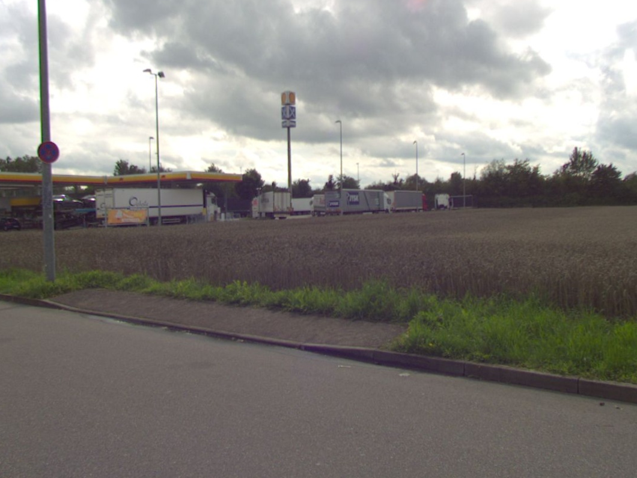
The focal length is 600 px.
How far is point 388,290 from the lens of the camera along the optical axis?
7.94 metres

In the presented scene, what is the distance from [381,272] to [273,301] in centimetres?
160

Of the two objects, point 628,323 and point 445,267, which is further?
point 445,267

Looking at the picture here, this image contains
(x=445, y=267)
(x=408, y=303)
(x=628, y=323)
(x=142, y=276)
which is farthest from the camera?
(x=142, y=276)

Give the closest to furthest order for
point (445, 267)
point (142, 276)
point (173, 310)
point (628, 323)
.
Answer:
point (628, 323), point (445, 267), point (173, 310), point (142, 276)

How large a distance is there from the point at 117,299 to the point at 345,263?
4.19m

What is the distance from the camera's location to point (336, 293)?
323 inches

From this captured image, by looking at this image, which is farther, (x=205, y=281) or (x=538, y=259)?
(x=205, y=281)

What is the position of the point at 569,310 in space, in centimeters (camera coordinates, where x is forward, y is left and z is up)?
(672, -274, -76)

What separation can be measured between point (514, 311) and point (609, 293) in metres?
1.03

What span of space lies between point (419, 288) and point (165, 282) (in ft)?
18.3

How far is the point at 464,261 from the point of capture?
8.43m

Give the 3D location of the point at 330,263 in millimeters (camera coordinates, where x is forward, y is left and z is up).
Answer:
(9119, -170, -351)

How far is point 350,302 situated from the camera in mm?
7868

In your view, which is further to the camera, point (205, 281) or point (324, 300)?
point (205, 281)

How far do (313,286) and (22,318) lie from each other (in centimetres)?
462

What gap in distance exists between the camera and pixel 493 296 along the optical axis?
7.36m

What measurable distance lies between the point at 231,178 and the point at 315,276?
203 feet

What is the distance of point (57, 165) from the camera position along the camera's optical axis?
36.7ft

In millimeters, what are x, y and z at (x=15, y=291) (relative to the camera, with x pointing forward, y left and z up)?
(11320, 5828, -990)

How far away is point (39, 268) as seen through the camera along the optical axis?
1411 cm

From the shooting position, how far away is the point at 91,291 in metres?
11.1

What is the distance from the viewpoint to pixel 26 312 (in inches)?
395
